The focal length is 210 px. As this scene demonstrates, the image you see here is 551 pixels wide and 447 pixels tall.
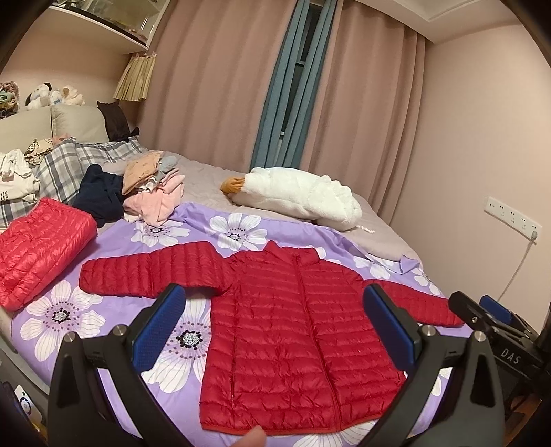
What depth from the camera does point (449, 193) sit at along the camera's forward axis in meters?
1.10

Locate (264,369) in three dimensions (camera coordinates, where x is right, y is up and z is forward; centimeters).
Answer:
(-2.0, -25.4, 31.1)

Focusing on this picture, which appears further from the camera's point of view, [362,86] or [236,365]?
[362,86]

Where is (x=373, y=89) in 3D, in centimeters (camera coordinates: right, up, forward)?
(77.3, 109.3, 130.9)

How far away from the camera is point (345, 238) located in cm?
83.7

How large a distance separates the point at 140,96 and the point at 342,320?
1800 millimetres

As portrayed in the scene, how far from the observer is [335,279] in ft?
2.06

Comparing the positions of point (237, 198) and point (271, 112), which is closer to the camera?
point (237, 198)

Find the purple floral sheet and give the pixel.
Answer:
[69, 319]

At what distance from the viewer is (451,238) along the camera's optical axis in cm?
104.2

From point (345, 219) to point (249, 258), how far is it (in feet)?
1.55

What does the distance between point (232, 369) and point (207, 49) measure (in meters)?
1.89

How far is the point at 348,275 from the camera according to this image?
0.65m

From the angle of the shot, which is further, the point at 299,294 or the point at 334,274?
the point at 334,274

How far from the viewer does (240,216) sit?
84.2 cm

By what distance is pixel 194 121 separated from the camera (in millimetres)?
1406

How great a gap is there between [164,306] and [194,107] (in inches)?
66.51

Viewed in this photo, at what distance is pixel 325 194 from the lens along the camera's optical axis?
0.90 m
